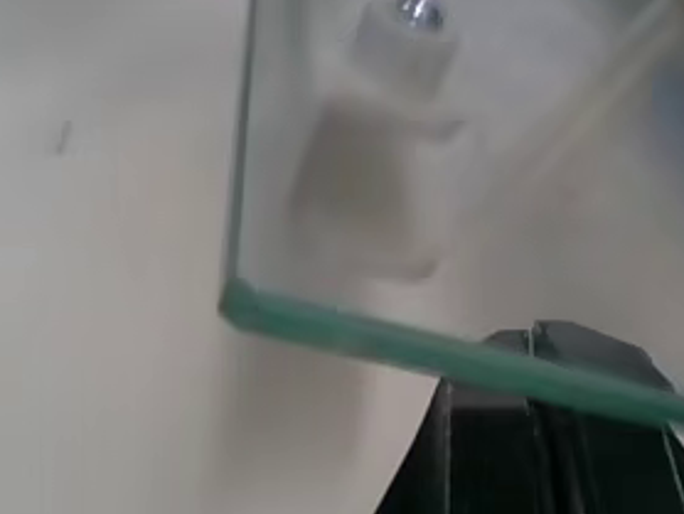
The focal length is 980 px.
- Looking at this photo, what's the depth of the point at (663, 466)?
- ~2.6 in
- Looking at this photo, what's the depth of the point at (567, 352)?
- ~3.0 in
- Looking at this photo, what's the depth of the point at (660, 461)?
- ~2.6 in
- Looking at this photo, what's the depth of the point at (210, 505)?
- ~5.7 in
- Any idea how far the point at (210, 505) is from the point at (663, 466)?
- ~3.6 in
